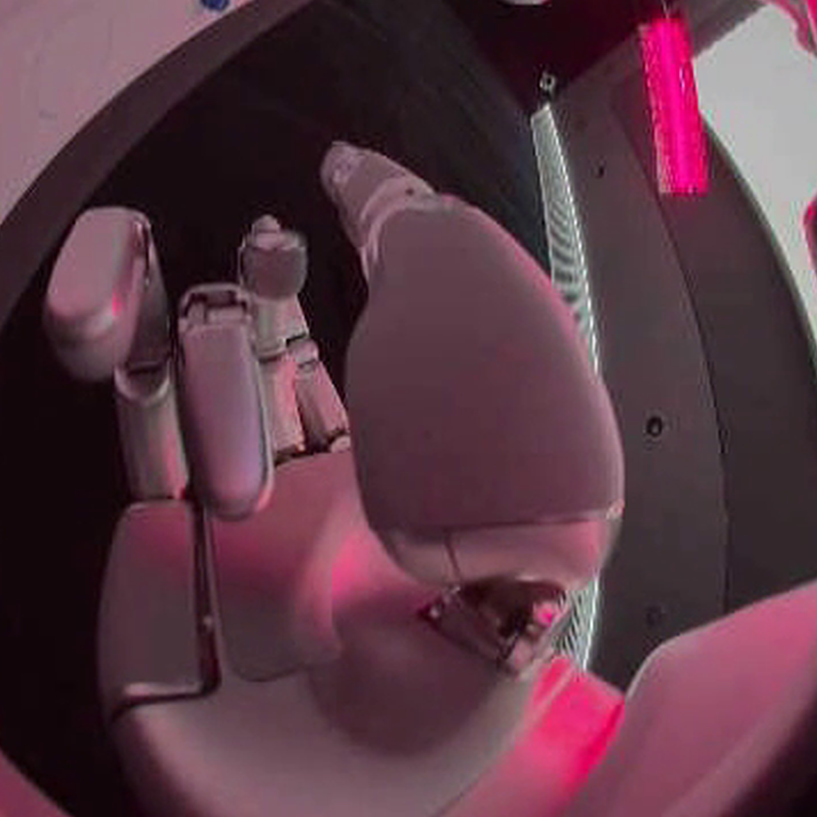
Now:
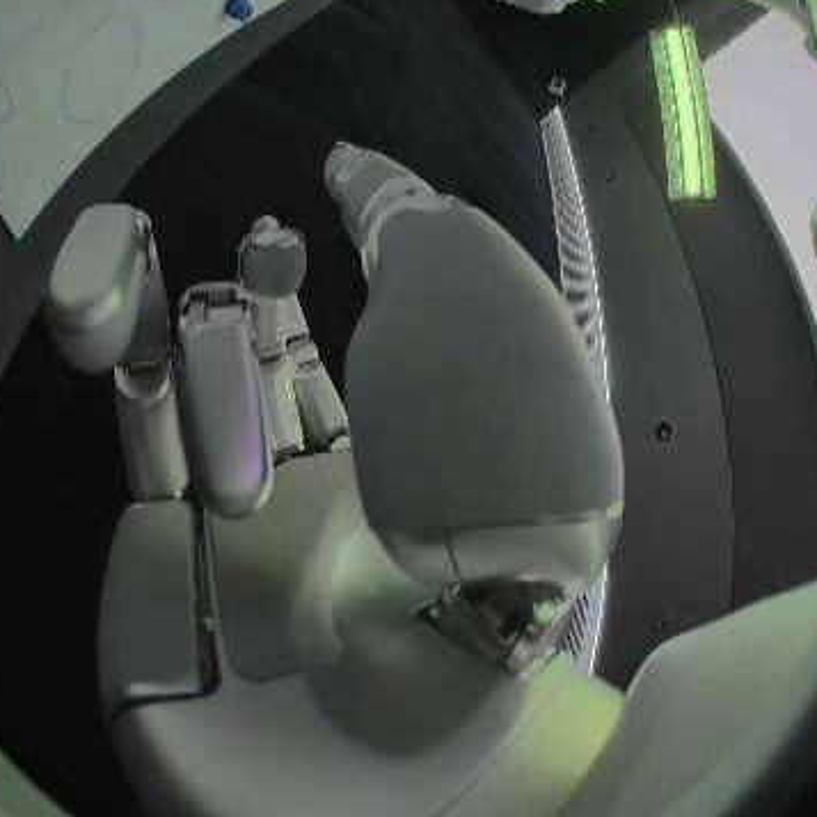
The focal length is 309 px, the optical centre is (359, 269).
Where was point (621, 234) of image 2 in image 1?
[611, 231]
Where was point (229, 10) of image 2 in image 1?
[206, 1]
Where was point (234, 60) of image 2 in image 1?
[215, 54]
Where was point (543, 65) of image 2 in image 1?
[533, 62]
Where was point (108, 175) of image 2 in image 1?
[84, 170]
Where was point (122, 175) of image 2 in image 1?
[99, 170]
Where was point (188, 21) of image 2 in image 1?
[163, 12]
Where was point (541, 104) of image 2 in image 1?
[532, 101]
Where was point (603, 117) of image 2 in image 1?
[593, 115]
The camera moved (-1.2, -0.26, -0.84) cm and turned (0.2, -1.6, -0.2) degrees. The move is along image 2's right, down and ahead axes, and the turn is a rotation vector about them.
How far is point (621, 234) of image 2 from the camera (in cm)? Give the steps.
In image 1: (611, 231)
Lens distortion: too large to triangulate
Depth by eye ≈ 138.9 cm
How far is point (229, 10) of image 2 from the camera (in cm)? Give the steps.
In image 1: (206, 1)
Lens distortion: too large to triangulate
Depth by eye ≈ 22.9 cm
